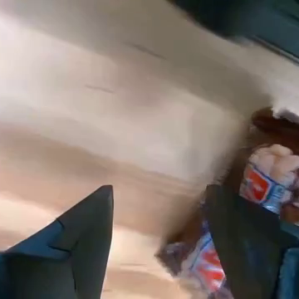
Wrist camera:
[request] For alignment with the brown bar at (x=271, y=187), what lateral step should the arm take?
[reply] 4.0 centimeters right
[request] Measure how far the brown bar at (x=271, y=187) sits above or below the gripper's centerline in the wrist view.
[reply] 0.7 centimeters up
